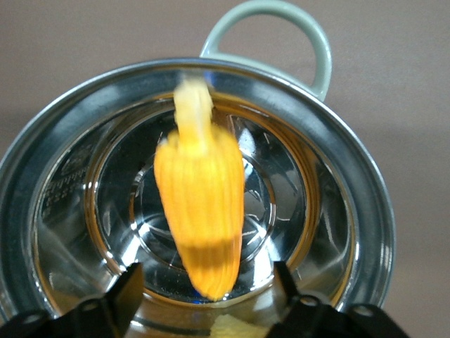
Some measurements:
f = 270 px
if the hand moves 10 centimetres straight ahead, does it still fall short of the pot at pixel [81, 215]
No.
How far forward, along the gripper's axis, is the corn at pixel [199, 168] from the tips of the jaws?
0.7 centimetres.
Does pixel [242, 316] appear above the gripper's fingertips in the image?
No.
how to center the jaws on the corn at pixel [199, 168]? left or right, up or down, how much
0.5 centimetres left, 6.0 centimetres up.
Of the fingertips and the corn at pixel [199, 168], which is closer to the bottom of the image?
The fingertips.
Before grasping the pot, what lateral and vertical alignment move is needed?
10.5 centimetres left, 1.7 centimetres up.
